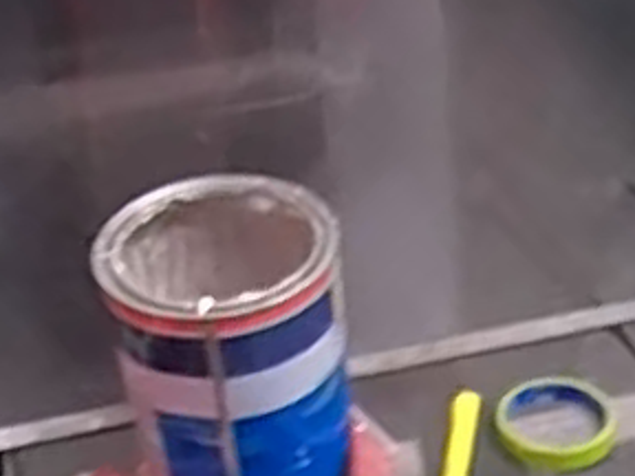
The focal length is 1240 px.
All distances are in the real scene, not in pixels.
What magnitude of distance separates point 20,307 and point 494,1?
58.6 centimetres

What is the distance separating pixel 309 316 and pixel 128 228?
16.8 cm

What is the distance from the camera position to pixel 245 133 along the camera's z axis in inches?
70.46

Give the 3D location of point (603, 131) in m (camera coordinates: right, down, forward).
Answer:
(0.246, -0.092, 1.064)

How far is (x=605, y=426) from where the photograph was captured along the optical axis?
962 mm

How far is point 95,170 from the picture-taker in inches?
75.49

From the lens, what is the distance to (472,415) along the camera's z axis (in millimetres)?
1001

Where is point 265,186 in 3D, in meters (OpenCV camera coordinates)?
(-0.038, -0.038, 0.927)

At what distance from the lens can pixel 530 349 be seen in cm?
108.6

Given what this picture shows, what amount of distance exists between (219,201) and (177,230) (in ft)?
0.13

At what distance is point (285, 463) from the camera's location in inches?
35.55

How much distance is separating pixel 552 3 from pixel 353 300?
0.978ft

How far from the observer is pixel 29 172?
1.91 metres

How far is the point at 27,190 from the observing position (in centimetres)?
193.6

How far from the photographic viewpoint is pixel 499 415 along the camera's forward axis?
991 mm

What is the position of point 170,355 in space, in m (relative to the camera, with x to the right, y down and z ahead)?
(-0.099, 0.080, 0.842)
